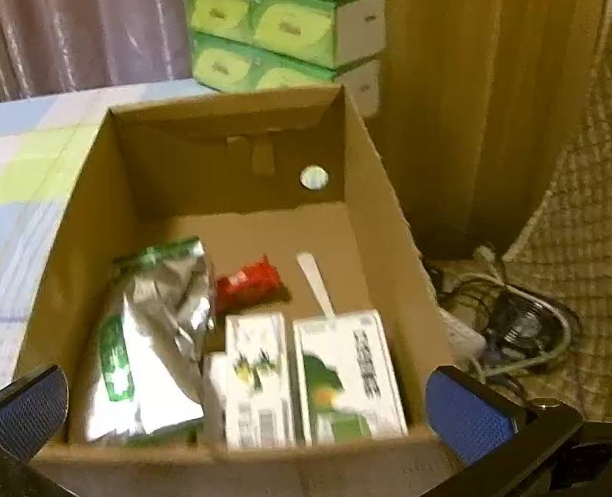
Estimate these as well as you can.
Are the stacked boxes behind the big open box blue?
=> No, they're mostly green.
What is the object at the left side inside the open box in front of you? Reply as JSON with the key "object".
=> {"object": "silver and green foil bag"}
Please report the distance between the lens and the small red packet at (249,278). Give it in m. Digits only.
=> 0.446
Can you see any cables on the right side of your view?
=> Yes, there are cables there.
